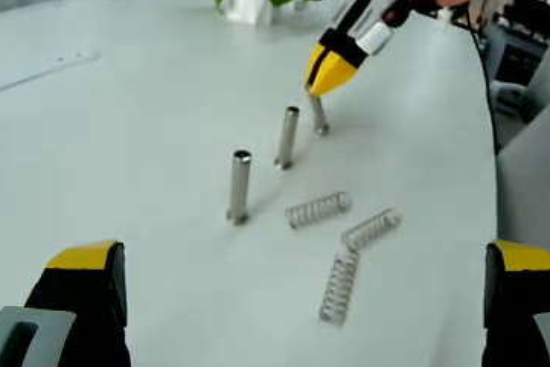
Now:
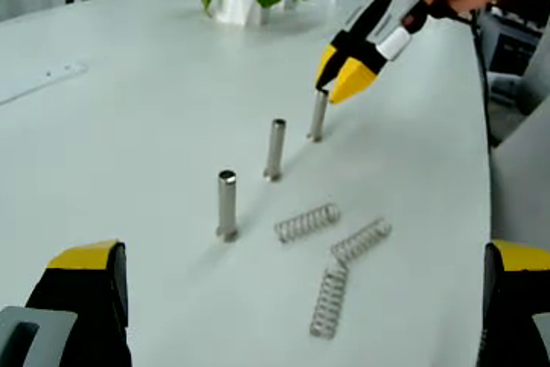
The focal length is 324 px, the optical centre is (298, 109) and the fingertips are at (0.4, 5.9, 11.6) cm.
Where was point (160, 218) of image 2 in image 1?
[169, 202]
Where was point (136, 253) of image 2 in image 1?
[139, 244]
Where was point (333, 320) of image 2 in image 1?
[343, 304]
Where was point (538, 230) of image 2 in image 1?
[543, 230]
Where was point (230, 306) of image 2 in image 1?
[239, 289]
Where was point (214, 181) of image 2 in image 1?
[227, 162]
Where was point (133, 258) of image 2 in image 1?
[134, 254]
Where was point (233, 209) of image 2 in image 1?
[245, 192]
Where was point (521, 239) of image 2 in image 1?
[524, 239]
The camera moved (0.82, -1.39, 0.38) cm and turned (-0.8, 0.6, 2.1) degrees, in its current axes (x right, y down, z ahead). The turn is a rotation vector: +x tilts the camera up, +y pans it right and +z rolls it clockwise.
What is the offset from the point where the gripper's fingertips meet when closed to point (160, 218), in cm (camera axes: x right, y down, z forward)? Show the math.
Same point in image 1: (169, 202)
Lens distortion: too large to triangulate
Depth by eye ≈ 22.2 cm
Right of the camera ≈ -10.6 cm
Down from the camera ≈ 8.4 cm
Offset = (right, down, depth) - fingertips = (-10.6, 8.4, 22.2) - (0.4, 5.9, 11.6) = (-11.0, 2.5, 10.6) cm
Between the fingers? no
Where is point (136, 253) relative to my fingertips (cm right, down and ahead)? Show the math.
Same point in image 1: (139, 244)
Lens distortion: too large to triangulate
Depth by eye ≈ 18.8 cm
Right of the camera ≈ -11.3 cm
Down from the camera ≈ 10.1 cm
Offset = (right, down, depth) - fingertips = (-11.3, 10.1, 18.8) - (0.4, 5.9, 11.6) = (-11.7, 4.2, 7.2) cm
Between the fingers? no
